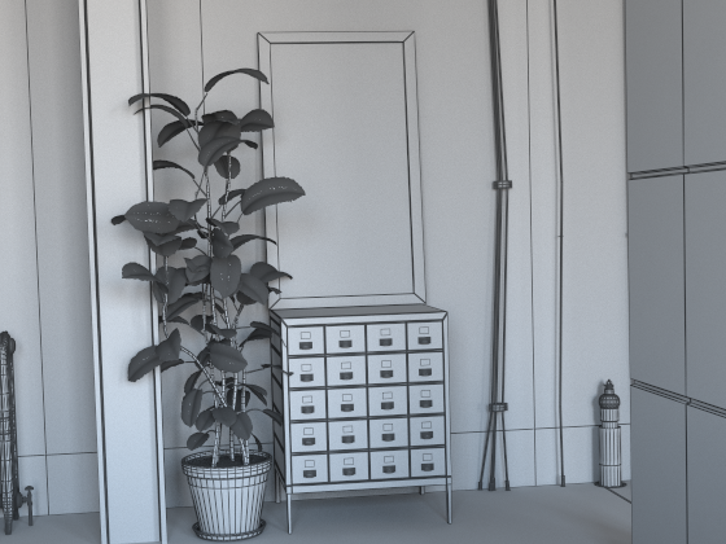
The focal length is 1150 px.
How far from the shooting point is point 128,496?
17.3 ft

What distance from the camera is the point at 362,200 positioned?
5.95m

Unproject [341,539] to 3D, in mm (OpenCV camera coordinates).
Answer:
(-99, 1234, 5271)

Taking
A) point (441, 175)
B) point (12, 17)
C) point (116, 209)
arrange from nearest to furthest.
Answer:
1. point (116, 209)
2. point (12, 17)
3. point (441, 175)

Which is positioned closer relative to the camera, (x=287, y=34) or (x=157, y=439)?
(x=157, y=439)

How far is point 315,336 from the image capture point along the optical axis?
536cm

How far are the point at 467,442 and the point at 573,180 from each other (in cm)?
152

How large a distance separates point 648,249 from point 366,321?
148 centimetres

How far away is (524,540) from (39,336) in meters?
2.61

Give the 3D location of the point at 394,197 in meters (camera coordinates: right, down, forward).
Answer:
(0.16, -0.39, 5.97)

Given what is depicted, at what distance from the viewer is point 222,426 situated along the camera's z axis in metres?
5.97

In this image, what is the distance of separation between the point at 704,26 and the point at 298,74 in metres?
2.49

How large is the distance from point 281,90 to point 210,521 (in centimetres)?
220

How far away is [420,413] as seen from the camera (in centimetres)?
545

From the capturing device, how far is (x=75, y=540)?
5336 millimetres

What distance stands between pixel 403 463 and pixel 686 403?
1673 mm

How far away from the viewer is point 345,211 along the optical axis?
593 centimetres

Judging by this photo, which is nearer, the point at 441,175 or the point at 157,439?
the point at 157,439

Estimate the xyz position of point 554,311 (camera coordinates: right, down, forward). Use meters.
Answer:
(1.03, 0.21, 6.24)

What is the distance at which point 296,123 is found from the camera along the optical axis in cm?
591

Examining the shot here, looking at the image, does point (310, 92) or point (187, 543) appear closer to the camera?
point (187, 543)

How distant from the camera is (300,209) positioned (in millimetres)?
5892

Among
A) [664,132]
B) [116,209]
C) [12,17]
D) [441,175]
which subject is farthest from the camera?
[441,175]
